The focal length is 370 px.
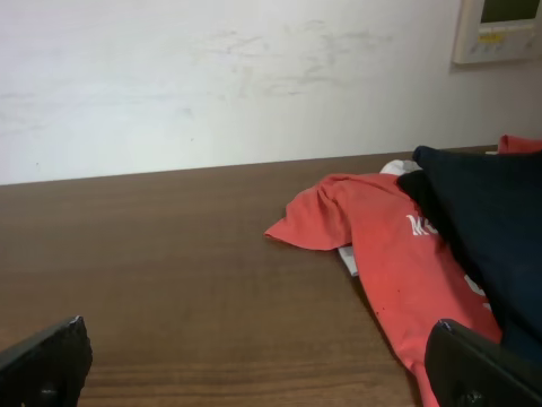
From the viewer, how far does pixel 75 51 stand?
0.524 m

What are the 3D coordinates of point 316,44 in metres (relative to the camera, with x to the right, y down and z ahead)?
(0.069, -0.240, 0.555)

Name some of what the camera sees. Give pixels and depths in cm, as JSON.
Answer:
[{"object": "beige rectangular control panel", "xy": [519, 28], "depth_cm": 56.6}]

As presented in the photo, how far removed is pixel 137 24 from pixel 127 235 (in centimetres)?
30.5

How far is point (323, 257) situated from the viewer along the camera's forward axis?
39.8cm

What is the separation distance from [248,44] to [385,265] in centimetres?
37.9

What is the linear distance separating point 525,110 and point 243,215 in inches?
20.85

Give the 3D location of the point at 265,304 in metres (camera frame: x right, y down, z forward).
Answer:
(-0.005, 0.093, 0.339)

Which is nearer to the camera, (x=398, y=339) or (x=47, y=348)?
(x=47, y=348)

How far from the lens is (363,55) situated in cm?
57.0

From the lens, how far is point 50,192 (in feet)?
1.885

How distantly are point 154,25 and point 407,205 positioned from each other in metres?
0.427

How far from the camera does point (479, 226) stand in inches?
13.68

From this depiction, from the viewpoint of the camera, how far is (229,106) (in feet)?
1.920

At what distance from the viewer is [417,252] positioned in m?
0.374

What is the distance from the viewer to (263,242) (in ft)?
1.401

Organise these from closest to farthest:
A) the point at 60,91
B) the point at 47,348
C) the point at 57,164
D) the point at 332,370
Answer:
the point at 47,348, the point at 332,370, the point at 60,91, the point at 57,164

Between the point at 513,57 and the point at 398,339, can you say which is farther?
the point at 513,57
